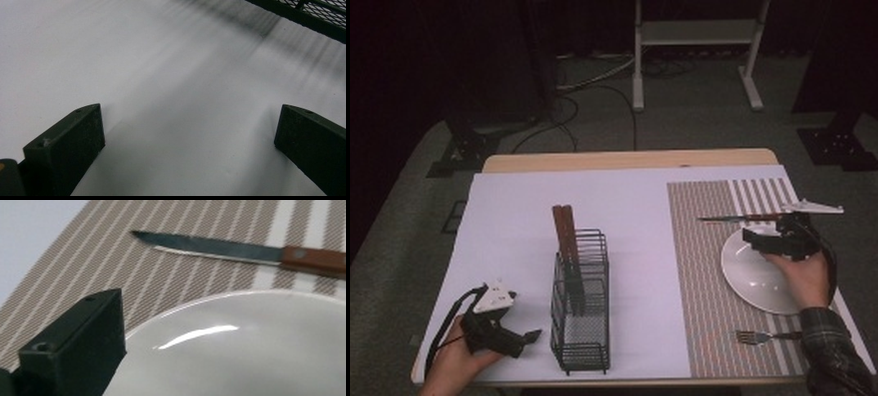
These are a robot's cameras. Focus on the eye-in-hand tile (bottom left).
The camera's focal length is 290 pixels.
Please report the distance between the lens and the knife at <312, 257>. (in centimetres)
~15.3 cm
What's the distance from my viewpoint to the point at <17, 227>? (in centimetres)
~25.3 cm
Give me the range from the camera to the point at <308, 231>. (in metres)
~0.173 m
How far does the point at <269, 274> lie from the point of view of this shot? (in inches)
~6.5 in
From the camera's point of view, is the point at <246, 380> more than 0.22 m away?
no
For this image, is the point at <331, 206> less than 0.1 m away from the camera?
no
